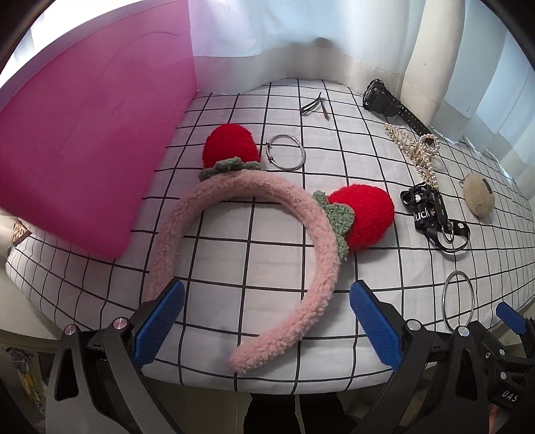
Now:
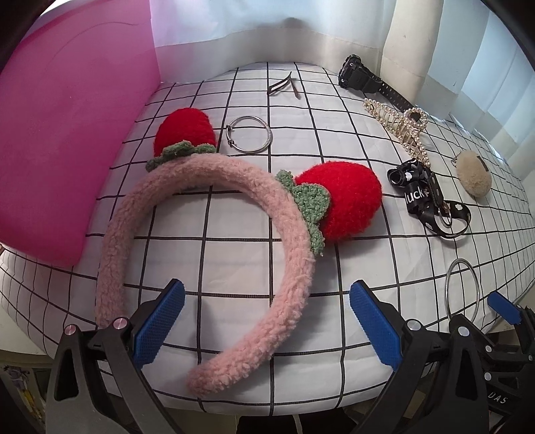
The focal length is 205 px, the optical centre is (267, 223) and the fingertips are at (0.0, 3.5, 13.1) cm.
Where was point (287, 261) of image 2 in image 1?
[319, 262]
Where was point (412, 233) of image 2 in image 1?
[417, 246]
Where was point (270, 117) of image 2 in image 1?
[303, 136]
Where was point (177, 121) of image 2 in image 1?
[225, 137]
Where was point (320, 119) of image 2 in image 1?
[346, 141]
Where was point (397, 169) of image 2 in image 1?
[408, 191]
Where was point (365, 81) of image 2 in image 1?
[387, 106]
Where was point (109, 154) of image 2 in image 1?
[153, 157]
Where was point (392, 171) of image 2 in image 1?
[404, 193]
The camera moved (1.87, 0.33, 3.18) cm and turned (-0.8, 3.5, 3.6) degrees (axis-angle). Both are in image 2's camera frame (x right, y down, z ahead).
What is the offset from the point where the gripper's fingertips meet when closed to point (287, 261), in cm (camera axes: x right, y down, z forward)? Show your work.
Match in image 1: (319, 262)
Lens distortion: too large to triangulate
Estimated depth ≈ 11.0 cm
Right of the camera = (x - centre x) × depth / focal length = (287 - 267) × 11.0 / 205 = 1.1 cm
Down from the camera = (y - centre y) × depth / focal length = (261 - 223) × 11.0 / 205 = 2.0 cm
From the fingertips = (right, down, depth) - fingertips = (1.1, 2.0, 11.0) - (0.0, 3.5, 13.1) = (1.1, -1.5, -2.1) cm
If I closed now, would that point be between the fingertips? no
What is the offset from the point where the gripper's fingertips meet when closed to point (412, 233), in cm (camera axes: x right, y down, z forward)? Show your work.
Match in image 1: (417, 246)
Lens distortion: too large to triangulate
Estimated depth ≈ 14.0 cm
Right of the camera ≈ 12.1 cm
Down from the camera ≈ 0.9 cm
From the fingertips = (right, down, depth) - fingertips = (12.1, 0.9, 14.0) - (0.0, 3.5, 13.1) = (12.1, -2.6, 0.9) cm
If I closed now, would that point be between the fingertips? no
